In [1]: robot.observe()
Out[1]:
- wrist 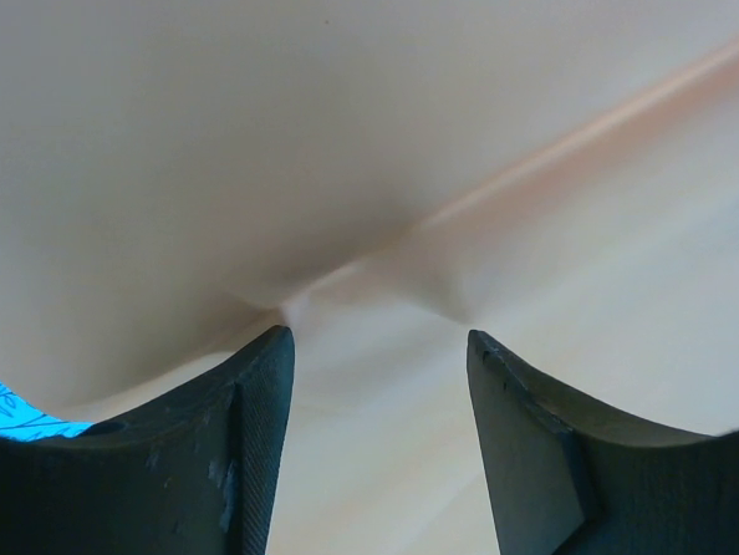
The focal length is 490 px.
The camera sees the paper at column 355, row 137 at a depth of 13.3 centimetres.
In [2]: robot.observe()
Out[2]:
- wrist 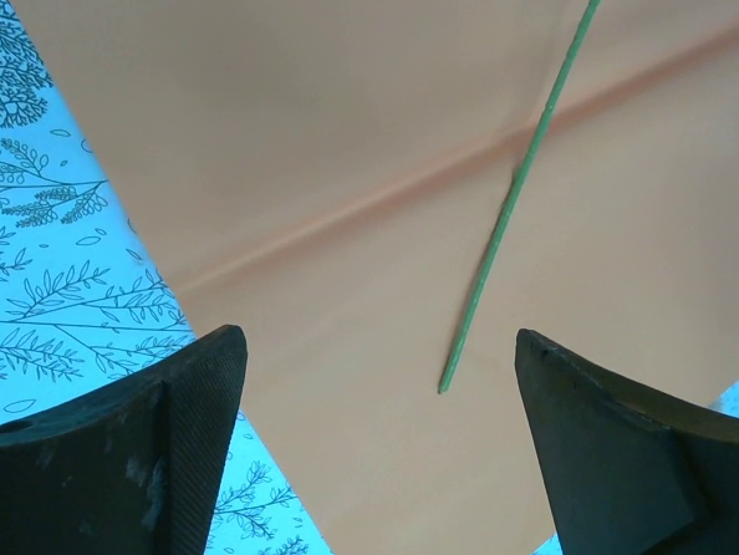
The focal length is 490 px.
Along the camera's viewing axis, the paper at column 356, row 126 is 24.2 centimetres out.
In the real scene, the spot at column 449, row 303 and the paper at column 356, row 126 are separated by 11.1 centimetres, point to point.
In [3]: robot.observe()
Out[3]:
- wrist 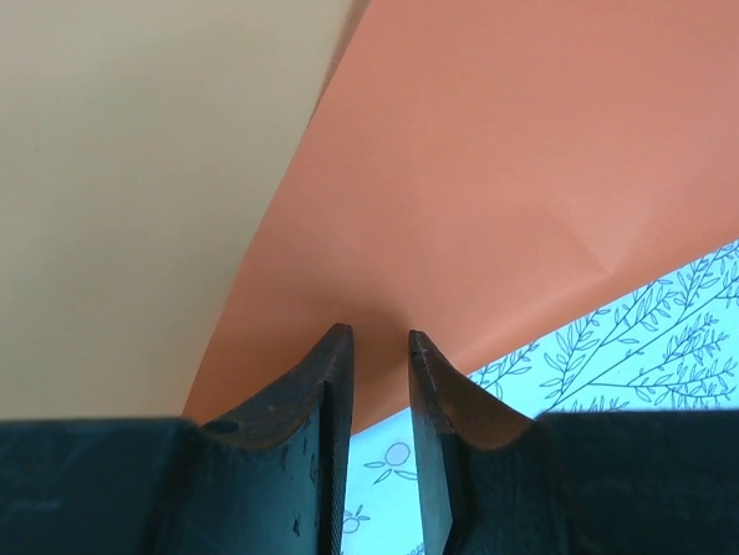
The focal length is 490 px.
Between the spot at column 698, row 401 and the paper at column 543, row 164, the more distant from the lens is the spot at column 698, row 401.
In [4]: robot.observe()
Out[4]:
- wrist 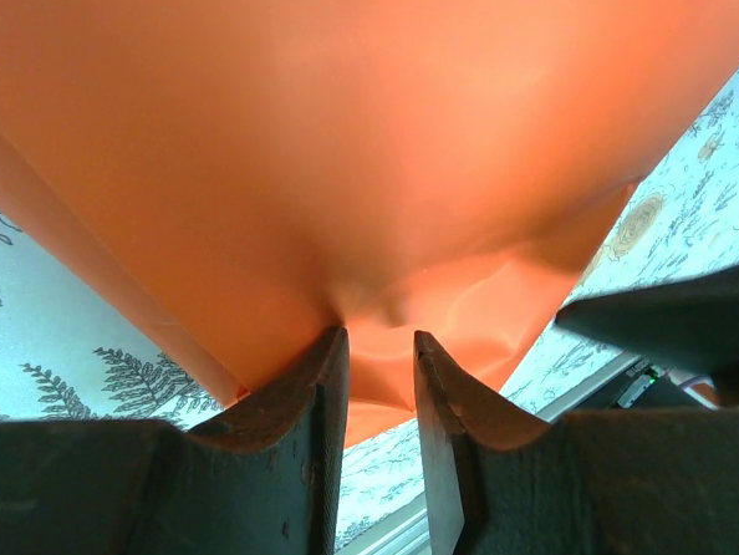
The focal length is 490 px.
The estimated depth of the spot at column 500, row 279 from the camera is 18.4 centimetres.
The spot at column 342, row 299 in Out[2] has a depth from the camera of 25.5 centimetres.
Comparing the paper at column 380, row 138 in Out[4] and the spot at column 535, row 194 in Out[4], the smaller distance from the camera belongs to the paper at column 380, row 138 in Out[4].
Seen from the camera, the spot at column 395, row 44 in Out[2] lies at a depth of 24.2 centimetres.
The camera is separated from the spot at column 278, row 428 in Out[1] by 12.9 centimetres.
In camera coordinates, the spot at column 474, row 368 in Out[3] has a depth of 16.7 centimetres.
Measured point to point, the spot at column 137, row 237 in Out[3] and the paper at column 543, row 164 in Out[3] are 13.0 centimetres apart.
